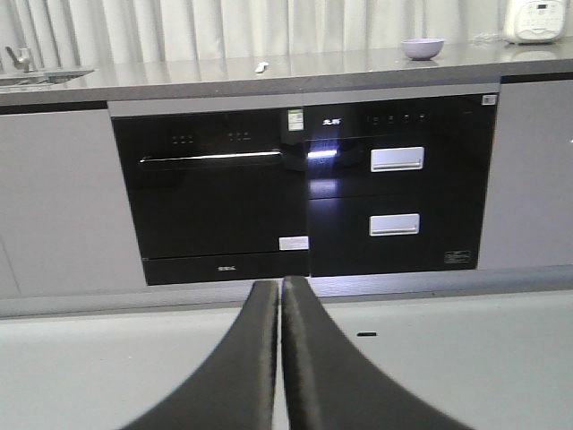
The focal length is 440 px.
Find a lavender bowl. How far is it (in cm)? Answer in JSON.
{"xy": [423, 48], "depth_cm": 137.5}
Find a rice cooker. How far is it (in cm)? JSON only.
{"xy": [537, 21], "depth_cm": 157.2}
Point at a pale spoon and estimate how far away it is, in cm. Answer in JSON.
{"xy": [262, 66], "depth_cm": 147.1}
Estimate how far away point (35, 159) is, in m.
1.38
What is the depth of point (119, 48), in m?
1.91
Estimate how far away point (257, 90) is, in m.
1.31
